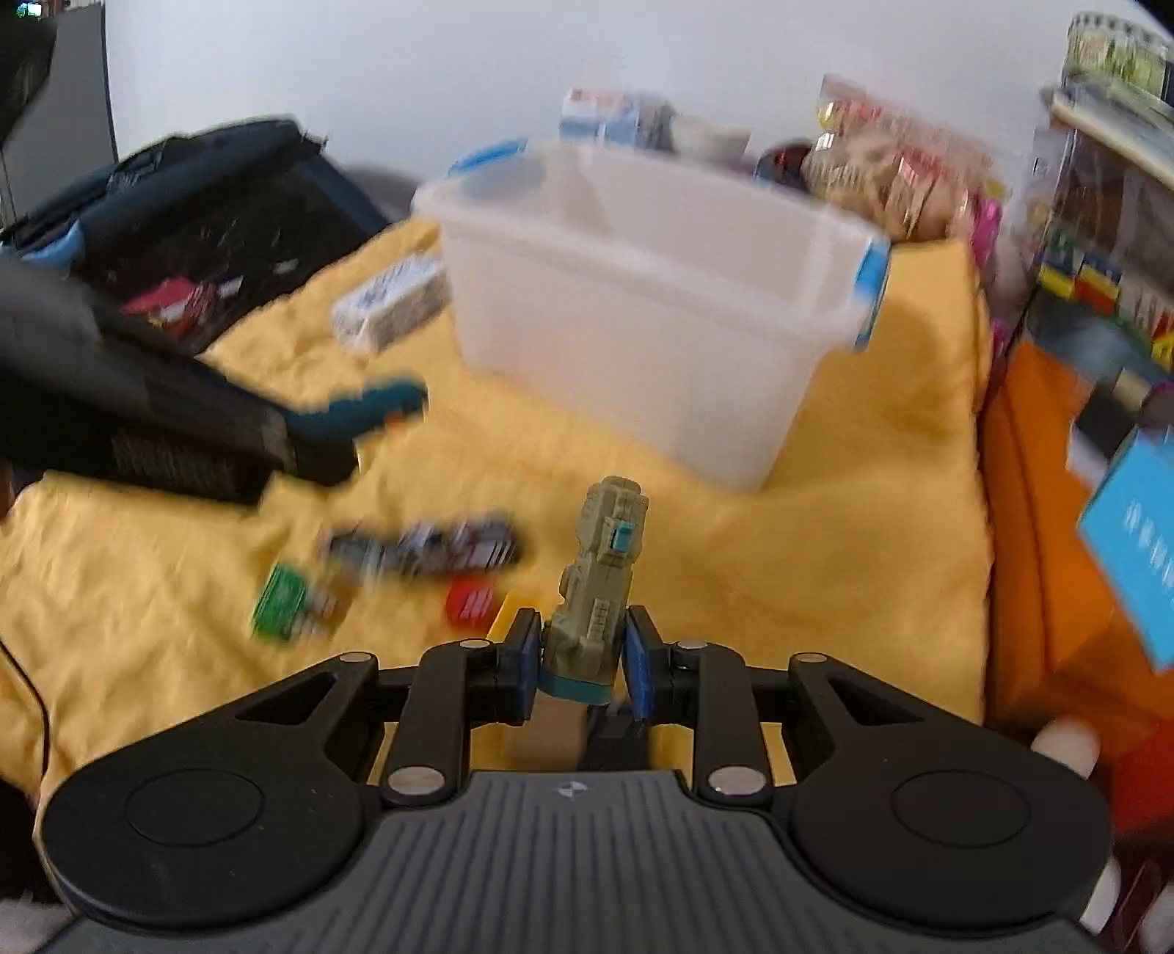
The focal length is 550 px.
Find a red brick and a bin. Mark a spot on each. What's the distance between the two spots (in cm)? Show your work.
Red brick: pixel (470, 597), depth ≈ 24.5 cm
Bin: pixel (654, 293), depth ≈ 25.7 cm
Offset across the image ≈ 17.0 cm
Depth offset = 25.7 - 24.5 = 1.2 cm
Total distance = √(offset across the image² + depth offset²) = √(17.0² + 1.2²) = 17.0 cm
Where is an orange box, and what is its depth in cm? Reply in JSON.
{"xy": [1043, 528], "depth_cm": 25.6}
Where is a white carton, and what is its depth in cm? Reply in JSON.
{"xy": [388, 301], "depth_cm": 40.4}
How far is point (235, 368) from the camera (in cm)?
36.8
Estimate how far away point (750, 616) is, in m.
0.259
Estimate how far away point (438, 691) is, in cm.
7.8
